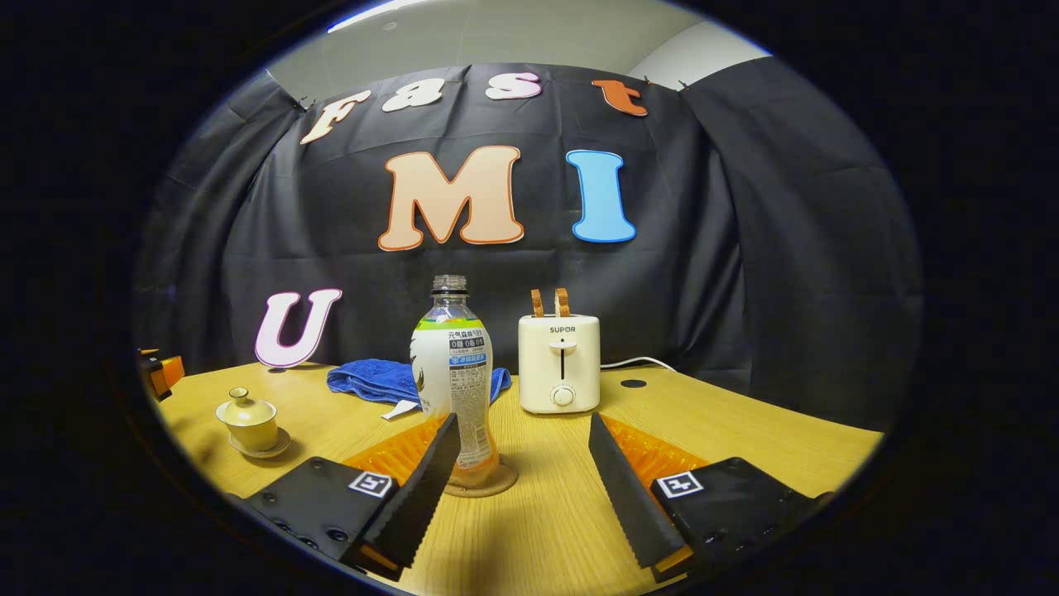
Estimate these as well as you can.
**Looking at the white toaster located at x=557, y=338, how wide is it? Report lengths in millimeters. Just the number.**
127

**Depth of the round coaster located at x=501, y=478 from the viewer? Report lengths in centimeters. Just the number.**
21.2

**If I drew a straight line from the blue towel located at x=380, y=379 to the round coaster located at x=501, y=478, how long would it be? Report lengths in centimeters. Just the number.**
41.2

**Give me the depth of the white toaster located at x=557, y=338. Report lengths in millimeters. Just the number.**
383

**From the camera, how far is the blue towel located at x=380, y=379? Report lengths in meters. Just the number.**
0.497

